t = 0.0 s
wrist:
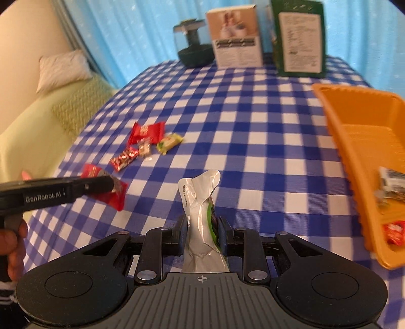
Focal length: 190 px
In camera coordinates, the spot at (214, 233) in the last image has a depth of one hundred twenty-eight millimetres.
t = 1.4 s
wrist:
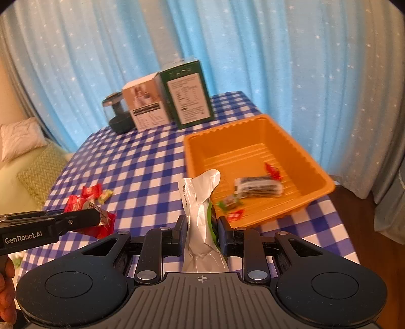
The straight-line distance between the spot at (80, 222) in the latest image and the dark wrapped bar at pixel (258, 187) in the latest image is two hundred seventy-seven millimetres.
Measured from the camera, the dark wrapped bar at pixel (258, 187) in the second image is three hundred twenty-two millimetres away.
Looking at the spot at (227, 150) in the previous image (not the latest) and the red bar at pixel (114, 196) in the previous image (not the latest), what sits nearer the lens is the red bar at pixel (114, 196) in the previous image (not the latest).
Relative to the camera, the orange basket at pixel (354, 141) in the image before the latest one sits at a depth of two hundred twenty-two millimetres.
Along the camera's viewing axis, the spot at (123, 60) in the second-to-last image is one thousand thirty-one millimetres out.
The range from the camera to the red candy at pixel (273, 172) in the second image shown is three hundred fourteen millimetres.
